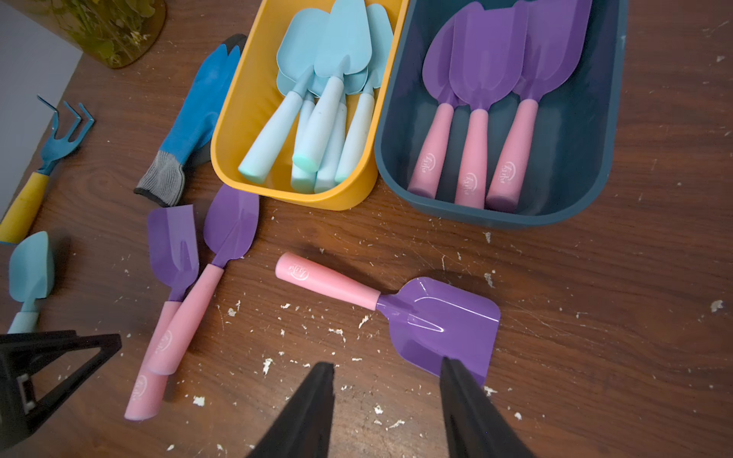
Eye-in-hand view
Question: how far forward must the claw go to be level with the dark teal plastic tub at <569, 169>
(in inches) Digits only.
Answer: 6

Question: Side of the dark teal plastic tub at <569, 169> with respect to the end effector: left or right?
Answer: right

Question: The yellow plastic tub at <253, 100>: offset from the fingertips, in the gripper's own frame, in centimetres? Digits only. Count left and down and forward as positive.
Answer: 14, -8, 25

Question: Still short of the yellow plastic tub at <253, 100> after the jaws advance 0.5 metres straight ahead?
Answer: No

